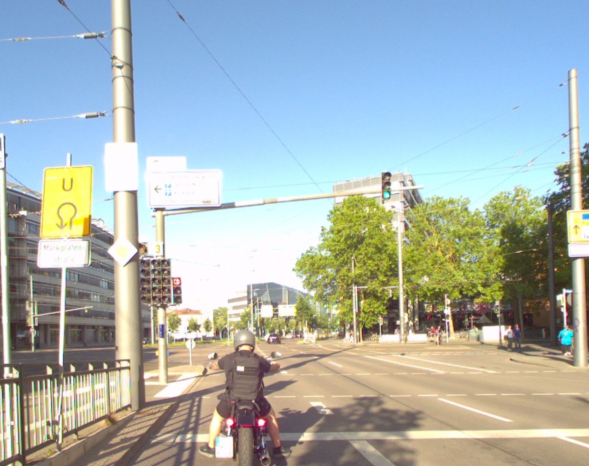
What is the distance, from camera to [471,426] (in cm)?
733

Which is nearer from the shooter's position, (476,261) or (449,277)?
(449,277)

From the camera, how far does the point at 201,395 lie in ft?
34.4

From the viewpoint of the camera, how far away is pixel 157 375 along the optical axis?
50.6 feet

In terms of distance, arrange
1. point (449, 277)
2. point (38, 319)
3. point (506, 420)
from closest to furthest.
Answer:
point (506, 420)
point (449, 277)
point (38, 319)

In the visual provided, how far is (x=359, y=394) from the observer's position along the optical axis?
1094 cm

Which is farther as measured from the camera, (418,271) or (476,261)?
(476,261)

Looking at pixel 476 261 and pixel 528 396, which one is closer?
pixel 528 396

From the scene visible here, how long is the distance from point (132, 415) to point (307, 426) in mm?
3013

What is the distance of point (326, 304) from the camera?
70.3 meters

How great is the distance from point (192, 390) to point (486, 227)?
66.5m

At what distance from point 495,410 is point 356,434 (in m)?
3.83

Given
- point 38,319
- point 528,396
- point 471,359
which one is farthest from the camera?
point 38,319

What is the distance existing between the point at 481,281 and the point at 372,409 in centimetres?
5661

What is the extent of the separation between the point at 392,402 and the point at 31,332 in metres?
69.3

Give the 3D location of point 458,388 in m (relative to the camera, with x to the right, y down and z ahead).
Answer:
(4.30, 4.09, 12.36)

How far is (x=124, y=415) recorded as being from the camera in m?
7.00

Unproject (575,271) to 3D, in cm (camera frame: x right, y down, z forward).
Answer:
(1975, 311, 3608)

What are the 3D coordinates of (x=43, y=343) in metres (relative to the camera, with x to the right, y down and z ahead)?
(-42.43, 17.74, 70.76)

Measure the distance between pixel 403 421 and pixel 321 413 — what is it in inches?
59.4

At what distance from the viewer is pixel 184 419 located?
756cm

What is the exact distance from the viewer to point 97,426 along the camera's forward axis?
575cm

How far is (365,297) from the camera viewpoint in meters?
74.3
